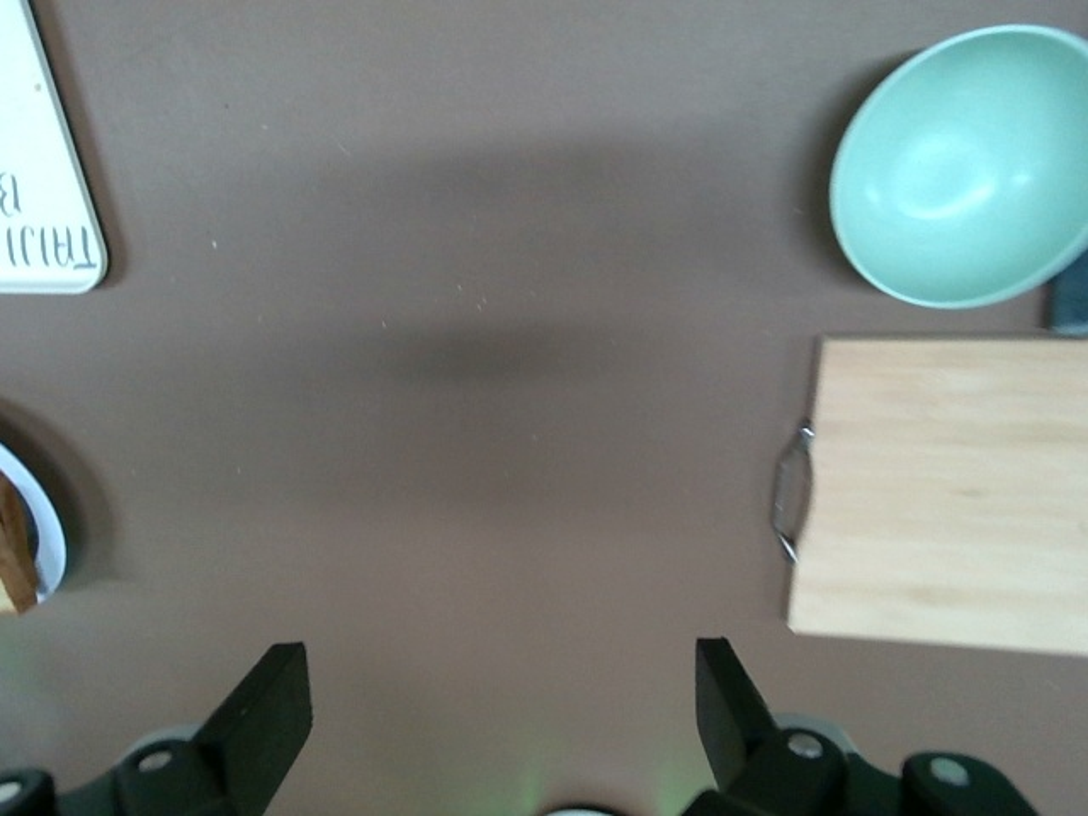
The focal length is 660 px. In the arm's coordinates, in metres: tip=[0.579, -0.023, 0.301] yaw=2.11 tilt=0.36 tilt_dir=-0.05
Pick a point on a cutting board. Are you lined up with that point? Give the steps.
Cutting board: pixel (946, 531)
Spot straight below the gripper: (621, 316)
Gap right in the picture ≈ 0.231 m
Gap up in the picture ≈ -0.140 m
Picture right, in the arm's axes = (cos(yaw), sin(yaw)) = (cos(2.11), sin(2.11)) = (-0.513, 0.858)
Picture up, in the arm's axes = (-sin(yaw), cos(yaw)) = (-0.858, -0.513)
Move = gap right × picture right + gap up × picture up = 0.231 × (-0.513, 0.858) + (-0.140) × (-0.858, -0.513) = (0.002, 0.270) m
Goal = tip + move = (0.579, -0.023) + (0.002, 0.270) = (0.581, 0.247) m
Distance to move = √(0.002² + 0.270²) = 0.270 m
Lined up (within 0.02 m)? 0.270 ≥ 0.02, so no
